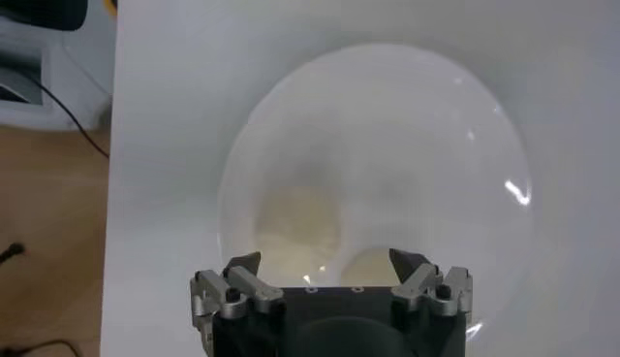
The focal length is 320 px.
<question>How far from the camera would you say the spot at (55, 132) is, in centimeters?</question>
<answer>91.6 centimeters</answer>
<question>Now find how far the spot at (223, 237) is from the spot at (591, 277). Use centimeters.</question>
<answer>42.9 centimeters</answer>
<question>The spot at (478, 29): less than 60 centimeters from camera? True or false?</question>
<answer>true</answer>
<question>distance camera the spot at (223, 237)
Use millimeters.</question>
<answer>286 millimeters</answer>
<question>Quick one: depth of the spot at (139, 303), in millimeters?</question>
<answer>290 millimeters</answer>
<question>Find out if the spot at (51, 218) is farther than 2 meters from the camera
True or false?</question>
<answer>false</answer>
